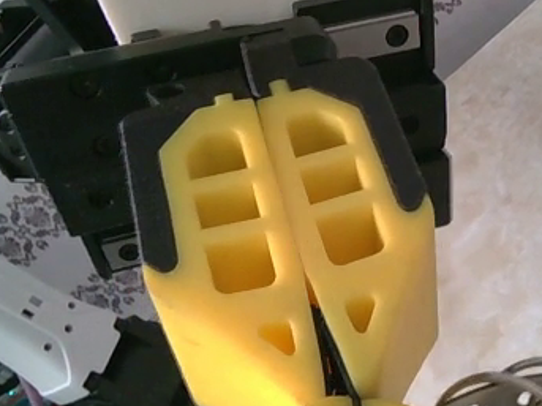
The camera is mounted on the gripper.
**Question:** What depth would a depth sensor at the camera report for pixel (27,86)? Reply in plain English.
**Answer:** Somewhere near 13.7 centimetres.

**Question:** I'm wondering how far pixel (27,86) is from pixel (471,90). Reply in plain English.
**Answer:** Approximately 55.5 centimetres.

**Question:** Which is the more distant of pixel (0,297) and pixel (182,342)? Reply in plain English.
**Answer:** Pixel (0,297) is the more distant one.

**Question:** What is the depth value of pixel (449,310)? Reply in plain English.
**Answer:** I'd say 44.8 centimetres.

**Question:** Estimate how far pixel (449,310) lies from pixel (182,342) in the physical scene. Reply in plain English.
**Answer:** I'd say 37.6 centimetres.

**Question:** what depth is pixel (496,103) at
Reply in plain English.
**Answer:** Pixel (496,103) sits about 56.9 centimetres away.

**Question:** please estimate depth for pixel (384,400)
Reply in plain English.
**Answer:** About 8.6 centimetres from the camera.

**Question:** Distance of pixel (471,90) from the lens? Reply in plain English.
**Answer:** Around 62.0 centimetres.

